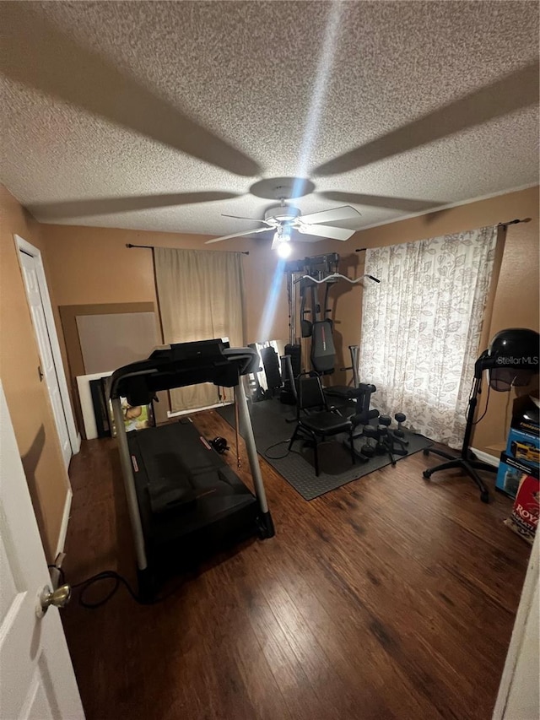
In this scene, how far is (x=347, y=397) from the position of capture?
3.43 metres

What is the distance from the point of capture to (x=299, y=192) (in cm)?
227

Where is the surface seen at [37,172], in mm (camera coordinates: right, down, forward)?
(-1442, -1162, 1745)

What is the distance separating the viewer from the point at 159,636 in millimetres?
1401

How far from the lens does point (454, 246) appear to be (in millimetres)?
2686

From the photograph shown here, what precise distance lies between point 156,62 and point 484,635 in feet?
9.18

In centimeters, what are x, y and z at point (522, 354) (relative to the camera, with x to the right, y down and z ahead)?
(185, -4, 206)

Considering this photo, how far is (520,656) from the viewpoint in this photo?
21.9 inches

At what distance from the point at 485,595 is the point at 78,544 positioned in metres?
2.53

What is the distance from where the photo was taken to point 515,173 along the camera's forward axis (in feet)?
6.59

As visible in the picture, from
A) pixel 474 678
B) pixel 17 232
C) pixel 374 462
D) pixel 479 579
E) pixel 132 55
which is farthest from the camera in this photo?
pixel 374 462

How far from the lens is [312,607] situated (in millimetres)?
1507

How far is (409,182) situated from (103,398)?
383cm

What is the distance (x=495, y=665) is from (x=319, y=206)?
10.5 ft

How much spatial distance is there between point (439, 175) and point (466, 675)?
282cm

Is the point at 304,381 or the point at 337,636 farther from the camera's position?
the point at 304,381

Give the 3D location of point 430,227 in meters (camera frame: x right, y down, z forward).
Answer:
(1.65, -1.36, 2.89)

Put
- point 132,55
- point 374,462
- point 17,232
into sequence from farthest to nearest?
point 374,462
point 17,232
point 132,55

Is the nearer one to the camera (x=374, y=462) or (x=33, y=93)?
(x=33, y=93)

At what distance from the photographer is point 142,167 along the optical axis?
1.74m

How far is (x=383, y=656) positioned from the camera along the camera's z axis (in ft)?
4.26

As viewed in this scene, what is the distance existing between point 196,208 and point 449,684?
3.44 metres

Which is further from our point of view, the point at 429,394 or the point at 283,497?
the point at 429,394
